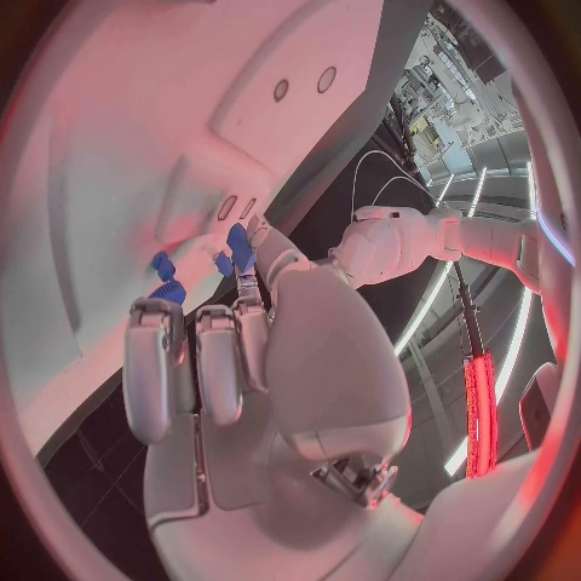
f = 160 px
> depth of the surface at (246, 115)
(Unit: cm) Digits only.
7.3
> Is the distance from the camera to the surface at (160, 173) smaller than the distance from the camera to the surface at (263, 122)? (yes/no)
Yes.
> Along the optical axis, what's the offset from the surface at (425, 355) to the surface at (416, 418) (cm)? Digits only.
-37.2
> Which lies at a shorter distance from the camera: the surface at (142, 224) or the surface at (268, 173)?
surface at (142, 224)
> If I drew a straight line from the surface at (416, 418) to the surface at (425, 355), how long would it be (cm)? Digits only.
88.2
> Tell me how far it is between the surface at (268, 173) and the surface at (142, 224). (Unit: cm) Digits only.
12.3
